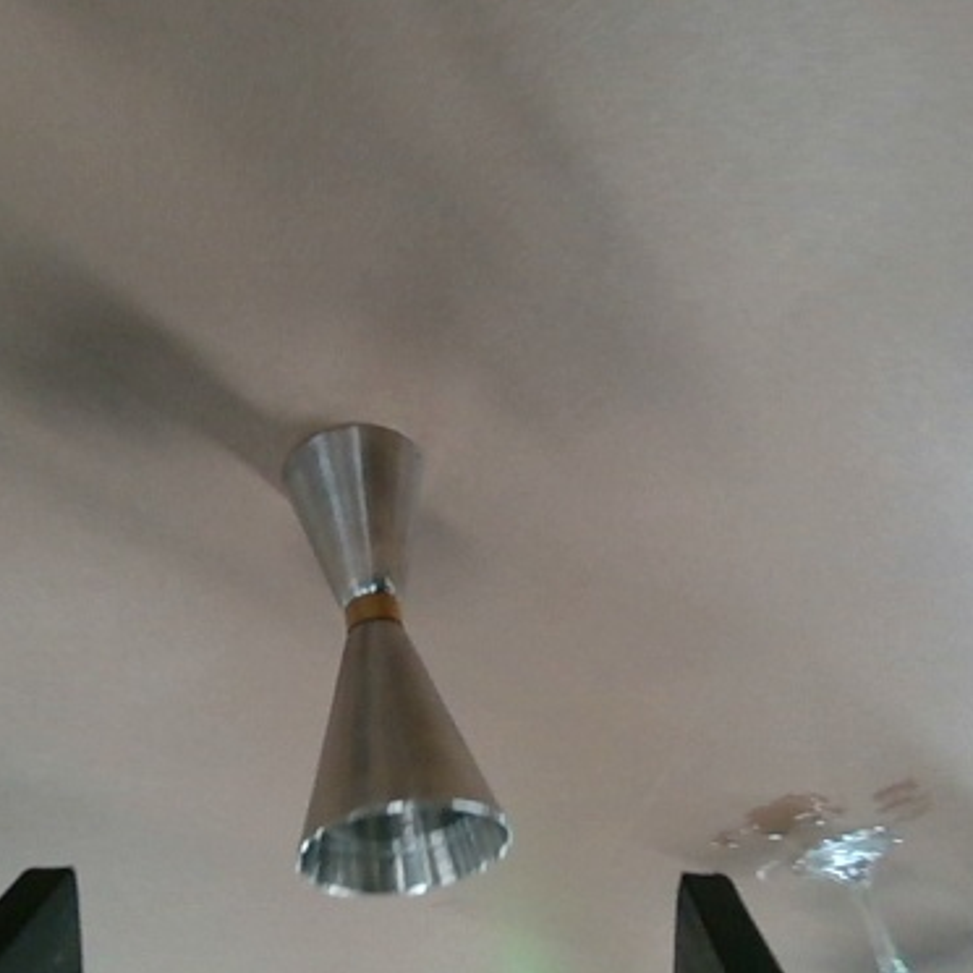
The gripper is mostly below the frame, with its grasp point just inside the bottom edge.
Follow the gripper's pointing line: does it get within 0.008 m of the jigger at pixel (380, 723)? no
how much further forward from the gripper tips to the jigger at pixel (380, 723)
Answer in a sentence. The axial distance from the jaws to the jigger at pixel (380, 723) is 0.060 m.
